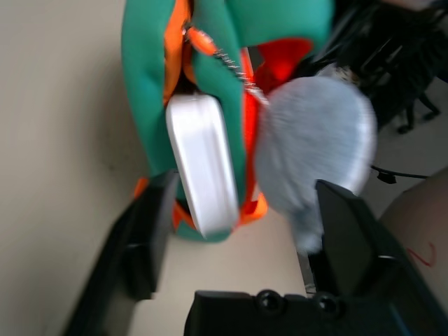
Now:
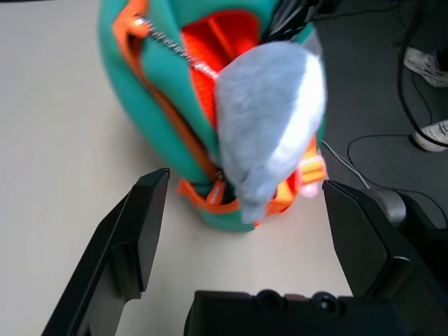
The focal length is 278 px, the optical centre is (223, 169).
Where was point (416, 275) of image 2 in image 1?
on the gripper
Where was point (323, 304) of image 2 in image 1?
on the gripper
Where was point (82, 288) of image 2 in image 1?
on the gripper
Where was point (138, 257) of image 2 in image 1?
on the gripper
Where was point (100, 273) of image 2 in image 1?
on the gripper
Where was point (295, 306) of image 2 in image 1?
on the gripper
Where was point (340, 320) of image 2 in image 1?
on the gripper
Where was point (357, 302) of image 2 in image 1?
on the gripper
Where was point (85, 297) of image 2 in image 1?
on the gripper
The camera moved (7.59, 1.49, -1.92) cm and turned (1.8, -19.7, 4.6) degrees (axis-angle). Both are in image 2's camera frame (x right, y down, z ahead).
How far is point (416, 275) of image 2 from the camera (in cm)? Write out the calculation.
Same point in image 1: it moves with the camera, so can't triangulate
Depth by eye ≈ 7.5 cm
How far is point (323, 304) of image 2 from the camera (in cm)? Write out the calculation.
Same point in image 1: it moves with the camera, so can't triangulate
Depth by eye ≈ 6.4 cm
